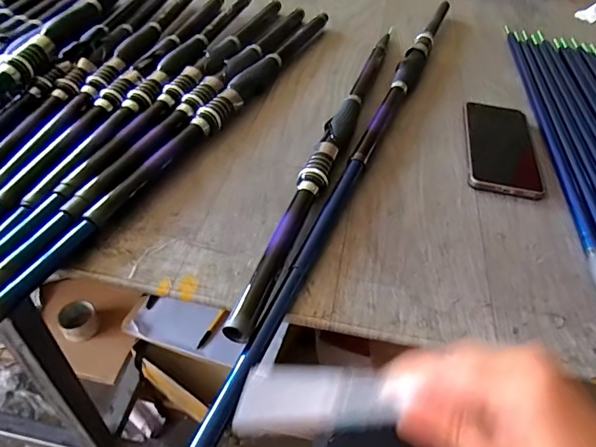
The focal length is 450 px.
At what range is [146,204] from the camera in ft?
1.357

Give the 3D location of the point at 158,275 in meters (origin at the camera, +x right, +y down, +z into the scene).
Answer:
(-0.110, 0.041, 0.356)

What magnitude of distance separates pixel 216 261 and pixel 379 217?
0.155m

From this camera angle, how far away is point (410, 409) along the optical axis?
204mm

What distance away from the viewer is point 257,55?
0.594 metres

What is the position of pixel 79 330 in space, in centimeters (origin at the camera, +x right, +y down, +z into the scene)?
(-49.4, 24.2, 102.9)

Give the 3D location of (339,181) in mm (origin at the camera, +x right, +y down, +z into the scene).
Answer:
(40, -41, 434)

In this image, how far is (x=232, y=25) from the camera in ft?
2.195

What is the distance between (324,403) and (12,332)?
48.0cm

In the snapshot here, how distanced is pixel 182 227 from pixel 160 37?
1.169ft

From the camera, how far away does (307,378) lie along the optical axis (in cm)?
22.1

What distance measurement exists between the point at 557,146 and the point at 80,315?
1.005 m

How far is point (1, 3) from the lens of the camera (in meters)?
0.640

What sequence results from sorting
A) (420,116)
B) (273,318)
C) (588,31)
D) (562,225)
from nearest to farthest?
(273,318), (562,225), (420,116), (588,31)

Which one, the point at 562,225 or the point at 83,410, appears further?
the point at 83,410

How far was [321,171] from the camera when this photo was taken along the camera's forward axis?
1.388ft

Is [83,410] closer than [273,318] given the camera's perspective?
No

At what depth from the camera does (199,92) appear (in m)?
0.509

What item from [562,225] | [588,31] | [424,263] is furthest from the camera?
[588,31]

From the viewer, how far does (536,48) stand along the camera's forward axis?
719 mm

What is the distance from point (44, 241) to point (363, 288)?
25.3cm

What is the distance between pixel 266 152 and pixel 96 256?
202mm

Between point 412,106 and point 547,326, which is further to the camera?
point 412,106
